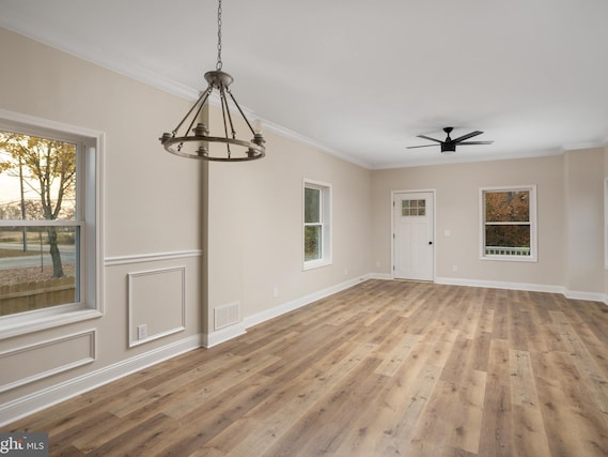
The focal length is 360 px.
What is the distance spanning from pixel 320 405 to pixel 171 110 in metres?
2.91

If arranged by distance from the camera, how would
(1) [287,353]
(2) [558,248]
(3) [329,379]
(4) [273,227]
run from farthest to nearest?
(2) [558,248]
(4) [273,227]
(1) [287,353]
(3) [329,379]

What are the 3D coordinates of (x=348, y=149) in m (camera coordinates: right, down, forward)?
(0.82, -1.44, 6.52)

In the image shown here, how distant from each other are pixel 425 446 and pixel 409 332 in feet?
7.23

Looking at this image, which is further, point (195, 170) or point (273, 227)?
point (273, 227)

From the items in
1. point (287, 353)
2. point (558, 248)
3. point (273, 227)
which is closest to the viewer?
point (287, 353)

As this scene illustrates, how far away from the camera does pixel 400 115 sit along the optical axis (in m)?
4.47

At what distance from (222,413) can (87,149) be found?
2299 mm

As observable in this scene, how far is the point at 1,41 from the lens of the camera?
2.42m

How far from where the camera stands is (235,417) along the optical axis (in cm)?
242

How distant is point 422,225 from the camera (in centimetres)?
766

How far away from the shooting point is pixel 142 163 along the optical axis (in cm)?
325

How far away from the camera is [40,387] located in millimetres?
2578

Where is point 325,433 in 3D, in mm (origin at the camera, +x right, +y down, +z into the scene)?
(134, 1262, 2216)

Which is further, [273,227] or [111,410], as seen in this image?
[273,227]

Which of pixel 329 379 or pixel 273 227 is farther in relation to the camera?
pixel 273 227

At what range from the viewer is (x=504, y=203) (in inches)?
273

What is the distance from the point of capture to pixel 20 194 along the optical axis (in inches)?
104

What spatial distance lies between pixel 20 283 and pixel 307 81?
2855 mm

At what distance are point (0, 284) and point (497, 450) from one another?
11.0ft

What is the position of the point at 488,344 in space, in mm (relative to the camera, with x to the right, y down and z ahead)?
(1973, 1229, 3775)

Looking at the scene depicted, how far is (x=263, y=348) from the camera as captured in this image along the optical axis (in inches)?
148

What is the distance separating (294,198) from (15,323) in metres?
3.63
